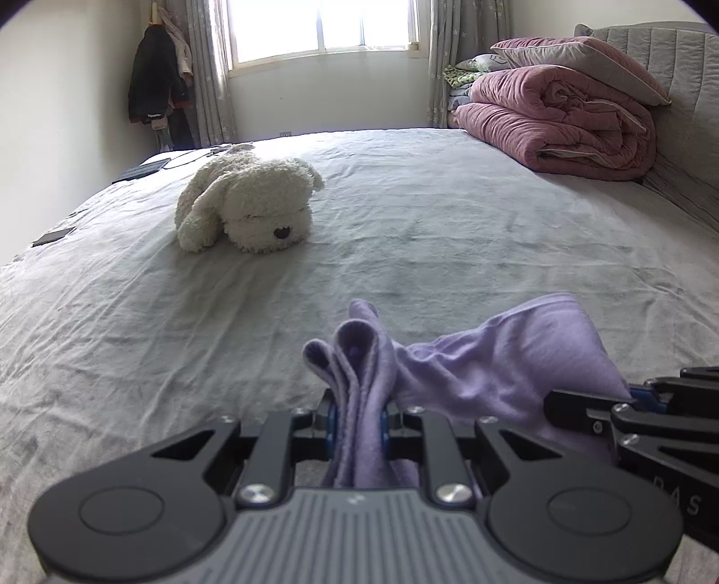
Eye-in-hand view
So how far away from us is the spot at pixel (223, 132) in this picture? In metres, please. About 1.997 metres.
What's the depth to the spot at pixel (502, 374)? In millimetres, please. About 157 millimetres.
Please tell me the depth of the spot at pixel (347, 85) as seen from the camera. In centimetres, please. About 191.3 centimetres.
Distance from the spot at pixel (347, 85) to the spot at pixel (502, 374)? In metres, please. About 2.391 metres.
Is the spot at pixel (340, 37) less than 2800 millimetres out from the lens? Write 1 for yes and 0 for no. 1
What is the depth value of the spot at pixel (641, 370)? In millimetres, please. About 218 millimetres.
